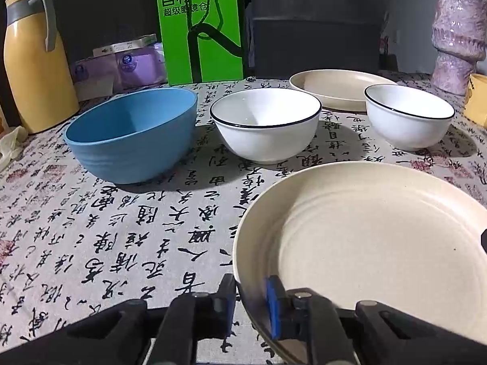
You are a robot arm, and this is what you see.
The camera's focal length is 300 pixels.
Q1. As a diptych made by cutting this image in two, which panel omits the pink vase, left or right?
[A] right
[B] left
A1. [B]

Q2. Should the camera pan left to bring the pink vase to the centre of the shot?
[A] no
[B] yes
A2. [A]

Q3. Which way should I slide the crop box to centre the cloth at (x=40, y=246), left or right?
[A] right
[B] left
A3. [B]

